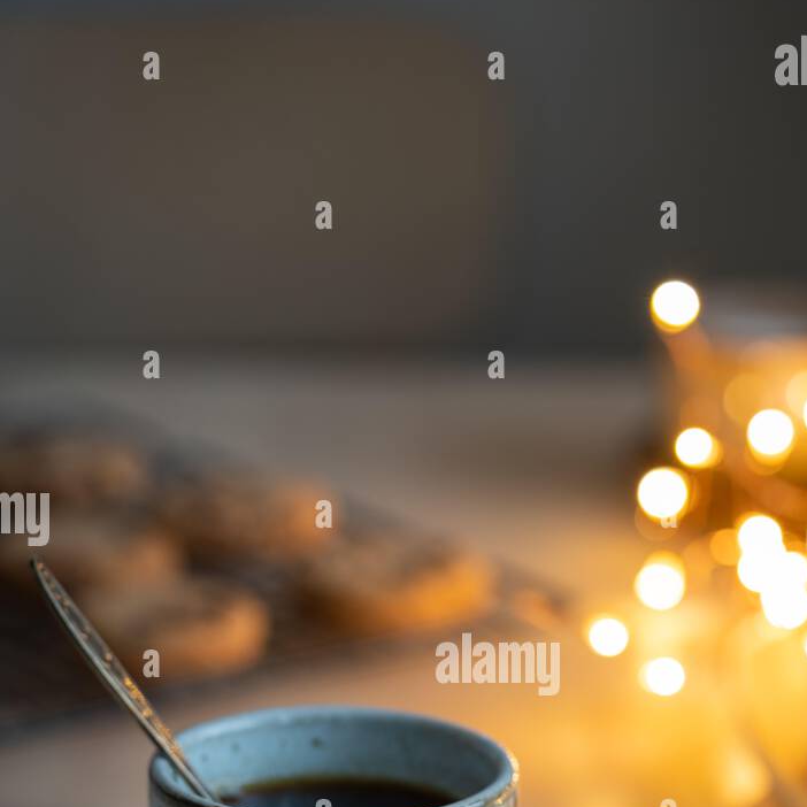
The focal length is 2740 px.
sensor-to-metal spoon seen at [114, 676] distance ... 0.617 m
